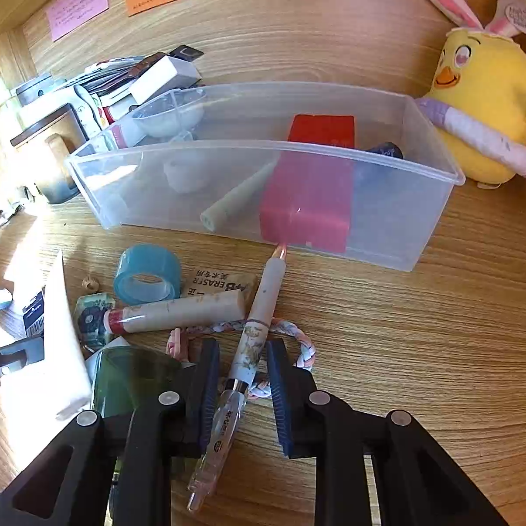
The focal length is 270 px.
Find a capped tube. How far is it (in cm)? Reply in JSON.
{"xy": [176, 314], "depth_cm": 13.4}
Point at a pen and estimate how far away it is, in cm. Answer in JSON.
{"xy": [246, 371], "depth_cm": 11.3}
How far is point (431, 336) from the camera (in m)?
0.119
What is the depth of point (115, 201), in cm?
19.3
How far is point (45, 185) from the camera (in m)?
0.258
